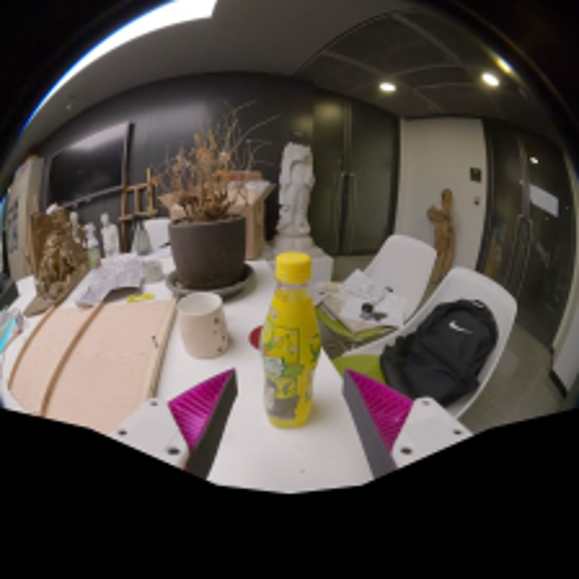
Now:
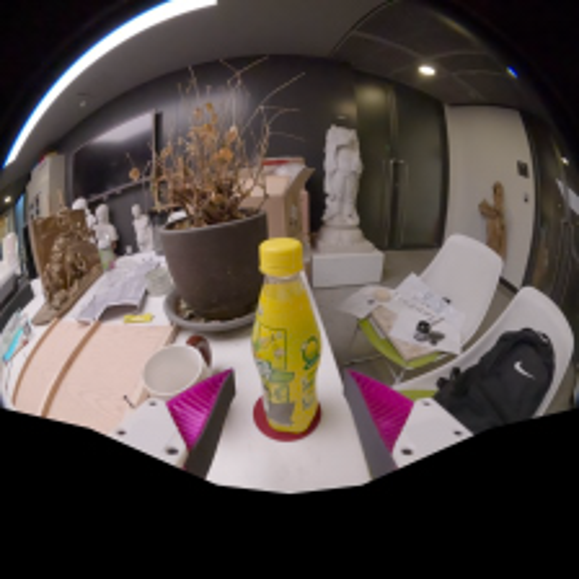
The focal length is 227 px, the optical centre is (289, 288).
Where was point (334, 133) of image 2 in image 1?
[291, 149]
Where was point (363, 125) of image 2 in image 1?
[317, 141]
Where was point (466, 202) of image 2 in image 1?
[414, 209]
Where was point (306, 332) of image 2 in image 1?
moved
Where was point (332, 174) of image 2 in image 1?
[286, 187]
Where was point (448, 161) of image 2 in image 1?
[398, 172]
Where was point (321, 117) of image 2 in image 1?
[280, 134]
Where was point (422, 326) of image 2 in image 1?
[366, 308]
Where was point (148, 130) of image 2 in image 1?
[120, 140]
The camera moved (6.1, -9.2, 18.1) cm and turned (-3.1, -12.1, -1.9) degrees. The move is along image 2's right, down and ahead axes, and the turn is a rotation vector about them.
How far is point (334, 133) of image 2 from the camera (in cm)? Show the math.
Match in image 1: (291, 149)
Lens distortion: too large to triangulate
Estimated depth: about 169.6 cm
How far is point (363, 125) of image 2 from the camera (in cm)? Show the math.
Match in image 1: (317, 141)
Lens distortion: too large to triangulate
Estimated depth: about 220.4 cm
